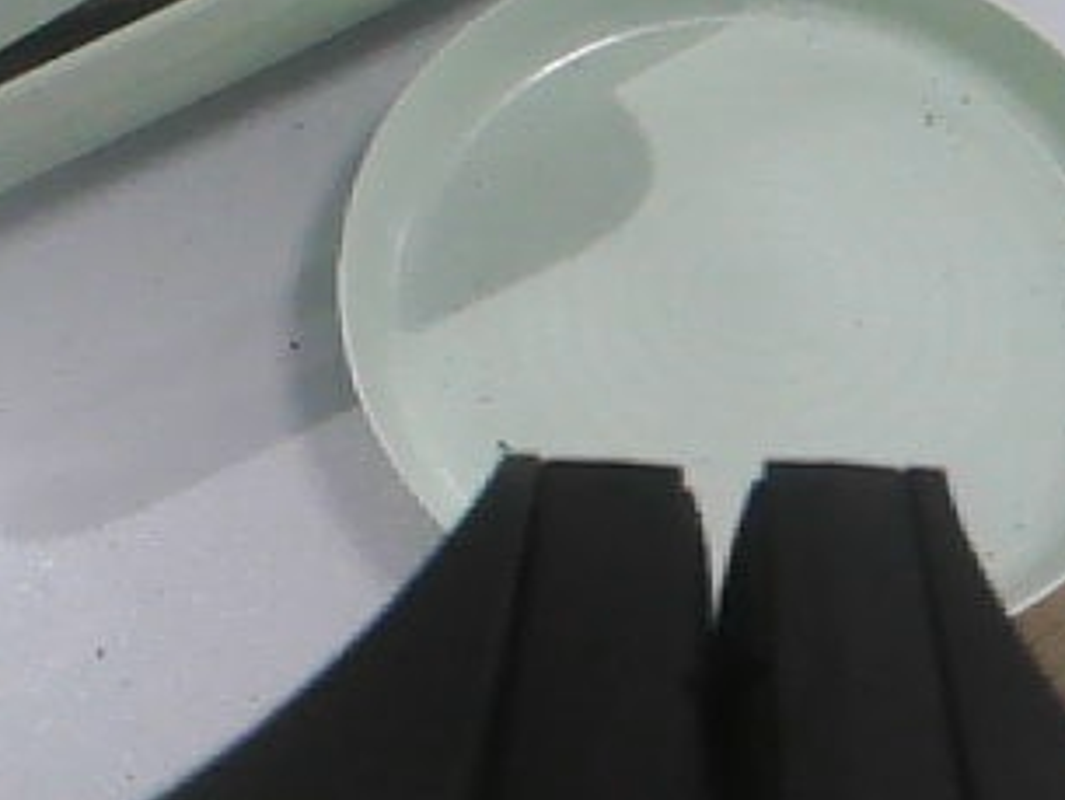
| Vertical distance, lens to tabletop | 14 inches |
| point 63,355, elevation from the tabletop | 0 inches |
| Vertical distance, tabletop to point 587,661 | 10 inches |
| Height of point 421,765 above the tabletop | 10 inches |
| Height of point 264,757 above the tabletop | 10 inches |
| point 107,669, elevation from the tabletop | 0 inches |
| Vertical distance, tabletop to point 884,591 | 10 inches |
